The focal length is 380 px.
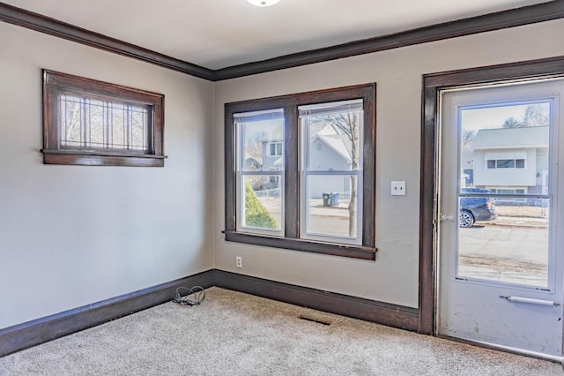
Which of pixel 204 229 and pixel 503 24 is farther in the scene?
pixel 204 229

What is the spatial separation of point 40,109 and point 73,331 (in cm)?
176

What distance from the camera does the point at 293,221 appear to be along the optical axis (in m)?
3.78

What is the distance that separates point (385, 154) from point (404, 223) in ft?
1.98

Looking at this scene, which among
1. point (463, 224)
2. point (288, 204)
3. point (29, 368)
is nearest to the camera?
point (29, 368)

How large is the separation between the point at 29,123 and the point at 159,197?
129 centimetres

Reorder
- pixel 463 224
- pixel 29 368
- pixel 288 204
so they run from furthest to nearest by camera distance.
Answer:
pixel 288 204, pixel 463 224, pixel 29 368

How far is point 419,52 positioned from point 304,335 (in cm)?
246

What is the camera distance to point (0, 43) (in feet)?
8.58

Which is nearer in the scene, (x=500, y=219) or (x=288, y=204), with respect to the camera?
(x=500, y=219)

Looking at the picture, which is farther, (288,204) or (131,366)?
(288,204)

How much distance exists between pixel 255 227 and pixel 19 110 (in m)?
2.34

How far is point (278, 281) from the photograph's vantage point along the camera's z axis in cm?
388

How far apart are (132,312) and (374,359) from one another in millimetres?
2185

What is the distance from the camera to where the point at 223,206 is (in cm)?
430

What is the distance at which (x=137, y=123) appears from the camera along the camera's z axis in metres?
3.57

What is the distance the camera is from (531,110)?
270 centimetres

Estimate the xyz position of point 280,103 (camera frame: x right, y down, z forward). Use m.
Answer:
(-0.01, -0.85, 3.82)

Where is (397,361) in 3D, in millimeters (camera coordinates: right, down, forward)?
(795, 1196, 2598)

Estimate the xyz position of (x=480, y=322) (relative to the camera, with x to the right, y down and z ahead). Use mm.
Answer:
(1530, 1035, 2895)

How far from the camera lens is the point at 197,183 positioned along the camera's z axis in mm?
4164

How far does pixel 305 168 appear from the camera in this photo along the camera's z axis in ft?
12.2

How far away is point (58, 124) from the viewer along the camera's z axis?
2957mm
